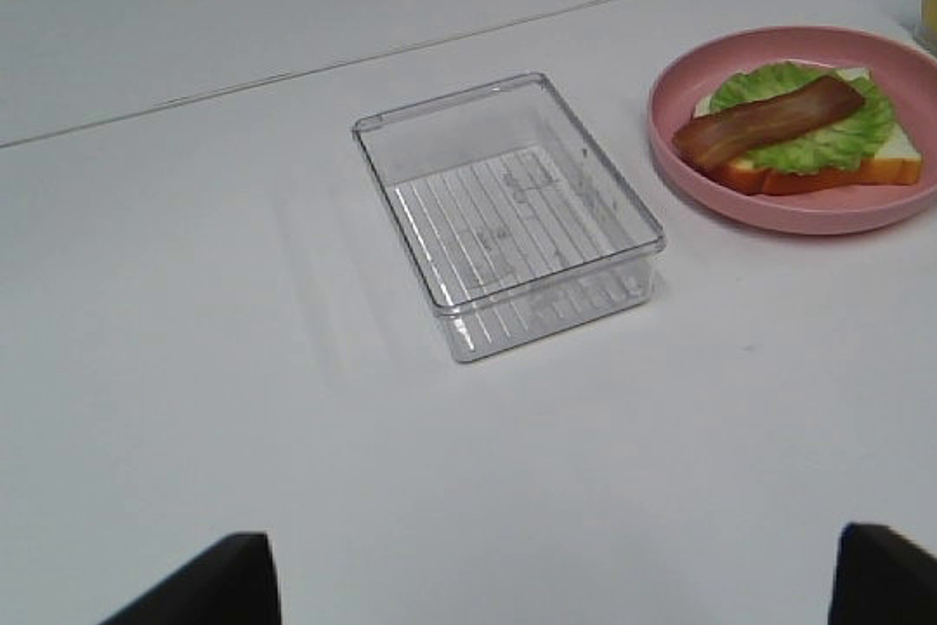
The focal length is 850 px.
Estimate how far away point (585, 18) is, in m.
0.715
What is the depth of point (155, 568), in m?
0.399
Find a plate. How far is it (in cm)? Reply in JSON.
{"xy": [934, 110], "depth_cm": 57.5}
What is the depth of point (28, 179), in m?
0.602
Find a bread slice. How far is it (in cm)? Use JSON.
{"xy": [896, 162], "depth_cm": 53.4}
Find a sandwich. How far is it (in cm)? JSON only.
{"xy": [788, 127], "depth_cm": 54.6}
